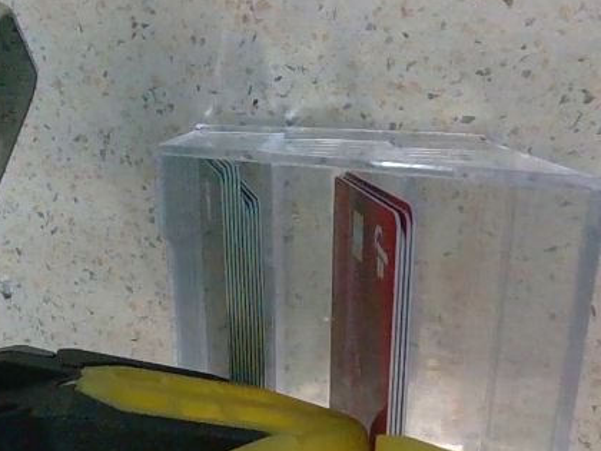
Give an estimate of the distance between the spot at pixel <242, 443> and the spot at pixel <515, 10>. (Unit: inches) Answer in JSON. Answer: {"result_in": 4.9}
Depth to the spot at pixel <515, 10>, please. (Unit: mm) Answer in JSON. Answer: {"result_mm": 145}
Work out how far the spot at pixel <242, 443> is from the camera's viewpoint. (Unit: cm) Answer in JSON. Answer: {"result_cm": 9.0}
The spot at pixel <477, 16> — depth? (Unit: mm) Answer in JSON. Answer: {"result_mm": 149}
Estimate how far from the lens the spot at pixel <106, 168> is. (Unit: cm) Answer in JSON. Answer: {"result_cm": 20.4}
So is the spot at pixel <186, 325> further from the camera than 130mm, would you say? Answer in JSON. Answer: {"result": true}
